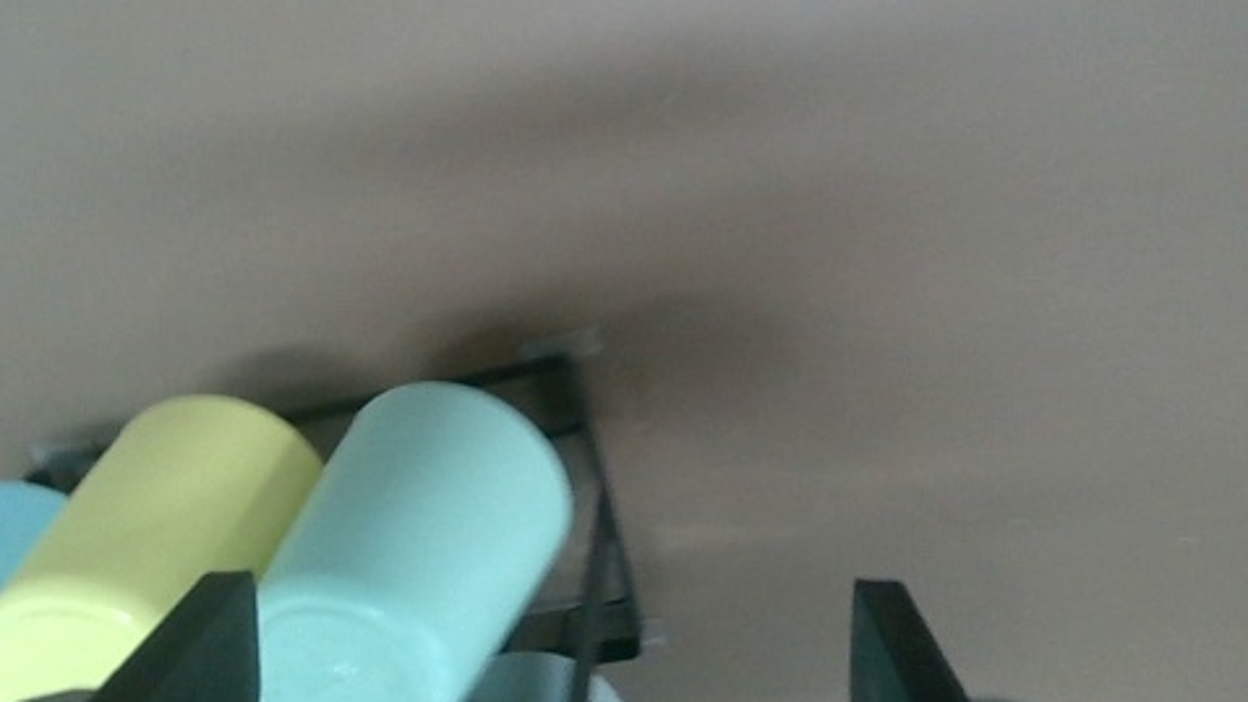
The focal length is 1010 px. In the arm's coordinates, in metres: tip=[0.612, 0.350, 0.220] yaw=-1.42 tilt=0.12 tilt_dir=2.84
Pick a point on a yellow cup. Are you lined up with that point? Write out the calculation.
Yellow cup: at (197, 489)
Going straight down, the gripper lands at: (625, 262)
Error right in the image ≈ -0.116 m
Error up in the image ≈ -0.036 m
Image right, in the arm's axes = (cos(yaw), sin(yaw)) = (cos(-1.42), sin(-1.42)) = (0.150, -0.989)
Image up, in the arm's axes = (-sin(yaw), cos(yaw)) = (0.989, 0.150)
Move = error right × image right + error up × image up = -0.116 × (0.150, -0.989) + (-0.036) × (0.989, 0.150) = (-0.053, 0.109) m
New position = tip + move = (0.612, 0.350) + (-0.053, 0.109) = (0.559, 0.459) m
Distance to move = √((-0.053)² + 0.109²) = 0.121 m
Lined up (within 0.02 m)? 0.121 ≥ 0.02, so no
